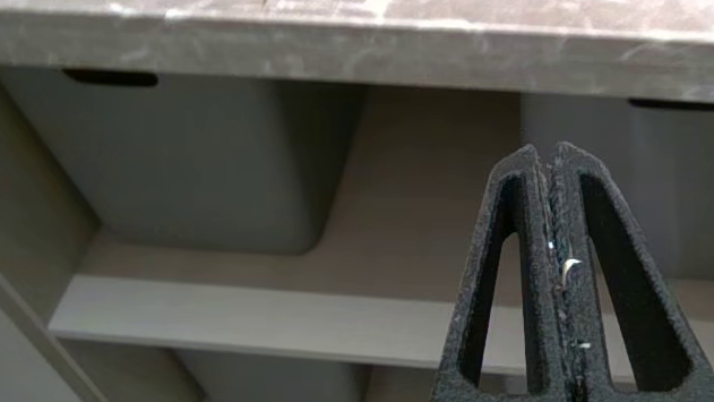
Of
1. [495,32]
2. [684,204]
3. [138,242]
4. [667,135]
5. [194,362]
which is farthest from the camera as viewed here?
[194,362]

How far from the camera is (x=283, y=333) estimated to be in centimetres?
71.8

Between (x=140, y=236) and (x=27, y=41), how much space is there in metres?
0.406

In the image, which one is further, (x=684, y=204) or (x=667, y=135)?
(x=684, y=204)

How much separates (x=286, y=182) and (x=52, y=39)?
31.0 cm

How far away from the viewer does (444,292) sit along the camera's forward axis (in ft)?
2.362

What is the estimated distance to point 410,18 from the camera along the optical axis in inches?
13.48

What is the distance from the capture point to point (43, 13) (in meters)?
0.384

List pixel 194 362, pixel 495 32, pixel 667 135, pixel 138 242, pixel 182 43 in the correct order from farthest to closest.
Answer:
1. pixel 194 362
2. pixel 138 242
3. pixel 667 135
4. pixel 182 43
5. pixel 495 32

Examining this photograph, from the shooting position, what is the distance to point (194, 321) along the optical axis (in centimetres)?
74.2

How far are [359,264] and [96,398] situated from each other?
328 mm

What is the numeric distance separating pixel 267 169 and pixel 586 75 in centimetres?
38.0

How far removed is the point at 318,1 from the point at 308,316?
0.421 meters

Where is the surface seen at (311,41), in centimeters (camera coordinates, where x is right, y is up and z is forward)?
(-2.0, 7.7, 36.0)

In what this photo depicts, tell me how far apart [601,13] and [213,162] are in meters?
0.416

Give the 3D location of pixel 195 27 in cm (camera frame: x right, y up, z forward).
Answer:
(-7.6, 8.4, 37.0)

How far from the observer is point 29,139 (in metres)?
0.710

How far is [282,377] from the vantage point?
38.38 inches

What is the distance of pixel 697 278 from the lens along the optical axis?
67.3 centimetres

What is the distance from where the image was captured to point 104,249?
2.639ft

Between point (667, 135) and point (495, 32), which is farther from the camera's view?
point (667, 135)

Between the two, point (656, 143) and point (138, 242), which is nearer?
point (656, 143)

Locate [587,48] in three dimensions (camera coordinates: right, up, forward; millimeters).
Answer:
(106, 71, 325)
